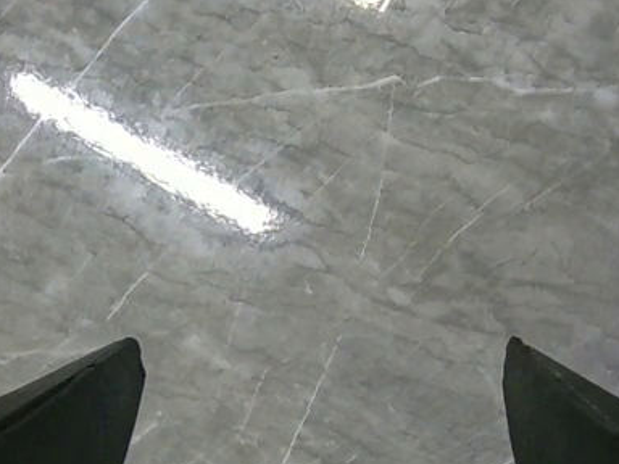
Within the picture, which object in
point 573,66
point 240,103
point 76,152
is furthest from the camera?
point 76,152

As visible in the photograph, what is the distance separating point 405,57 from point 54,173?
0.153 m

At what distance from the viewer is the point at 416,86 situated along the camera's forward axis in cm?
23.1

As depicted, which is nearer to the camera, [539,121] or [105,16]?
[539,121]

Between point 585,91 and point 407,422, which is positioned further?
point 407,422

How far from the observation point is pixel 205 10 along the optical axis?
24.6 cm

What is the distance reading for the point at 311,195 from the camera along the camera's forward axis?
247mm

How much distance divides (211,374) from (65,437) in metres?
0.164

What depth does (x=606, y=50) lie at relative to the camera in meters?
0.213

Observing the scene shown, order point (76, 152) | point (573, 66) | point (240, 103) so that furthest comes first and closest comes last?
point (76, 152) → point (240, 103) → point (573, 66)

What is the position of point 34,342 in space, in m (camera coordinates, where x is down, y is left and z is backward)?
(0.050, 0.125, -0.291)

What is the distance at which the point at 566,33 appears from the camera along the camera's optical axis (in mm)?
216

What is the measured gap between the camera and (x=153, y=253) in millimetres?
268

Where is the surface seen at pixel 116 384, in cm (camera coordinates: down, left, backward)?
(3.2, 4.1, -13.4)

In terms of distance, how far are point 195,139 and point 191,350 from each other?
89 millimetres

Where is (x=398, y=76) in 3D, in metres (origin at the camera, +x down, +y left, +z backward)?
(-0.056, -0.032, -0.232)

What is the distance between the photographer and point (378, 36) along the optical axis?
231 millimetres

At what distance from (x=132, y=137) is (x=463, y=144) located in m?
0.131

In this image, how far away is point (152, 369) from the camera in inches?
10.93

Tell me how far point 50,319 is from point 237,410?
94 mm

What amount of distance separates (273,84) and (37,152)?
0.351ft

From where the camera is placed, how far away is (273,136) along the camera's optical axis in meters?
0.247

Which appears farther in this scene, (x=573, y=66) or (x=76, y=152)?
(x=76, y=152)
